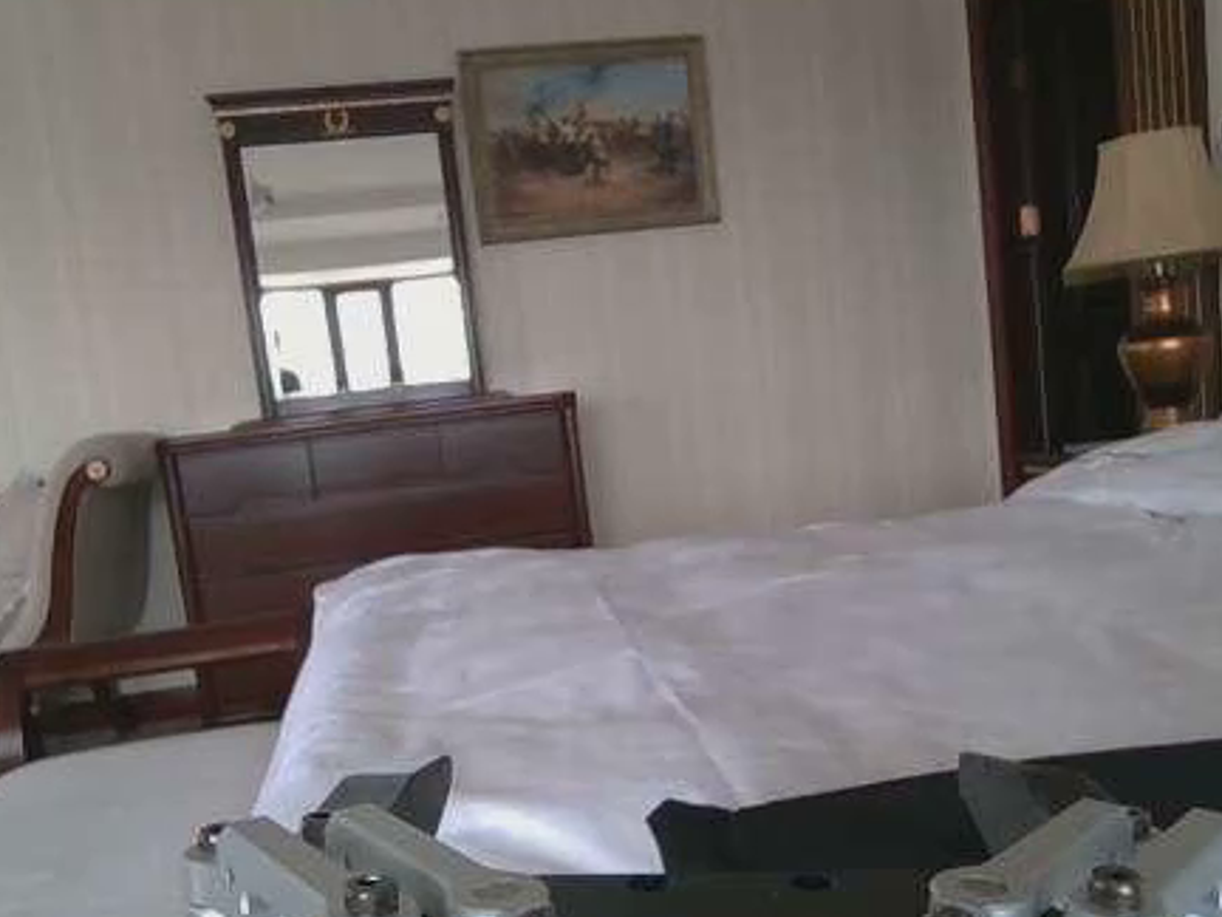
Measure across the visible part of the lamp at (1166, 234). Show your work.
Actual size ~ 57.5 cm
Edges: (1126, 374), (1196, 130)
Size in pixels = sqrt((1196 - 1126)**2 + (374 - 130)**2) = 254 px
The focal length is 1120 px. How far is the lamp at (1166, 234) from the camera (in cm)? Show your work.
Depth = focal length * actual size / size in pixels = 1120 * 57.5 / 254 = 253.5 cm
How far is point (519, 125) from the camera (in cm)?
359.2
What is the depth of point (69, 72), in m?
3.333
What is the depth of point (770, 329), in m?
3.833
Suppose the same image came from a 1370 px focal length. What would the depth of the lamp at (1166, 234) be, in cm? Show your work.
Depth = focal length * actual size / size in pixels = 1370 * 57.5 / 254 = 310.1 cm
